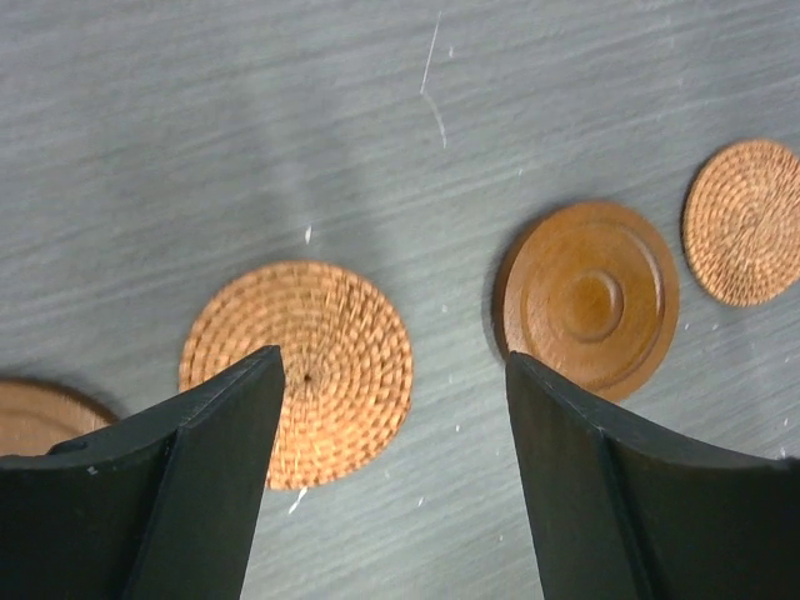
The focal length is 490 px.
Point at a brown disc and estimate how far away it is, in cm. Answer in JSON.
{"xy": [31, 419], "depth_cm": 19.3}
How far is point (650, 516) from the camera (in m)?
0.064
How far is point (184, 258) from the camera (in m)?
0.212
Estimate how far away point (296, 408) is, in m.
0.226
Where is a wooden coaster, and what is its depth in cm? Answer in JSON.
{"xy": [588, 300], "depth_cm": 26.1}
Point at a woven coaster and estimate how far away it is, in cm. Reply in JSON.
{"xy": [313, 344], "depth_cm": 22.5}
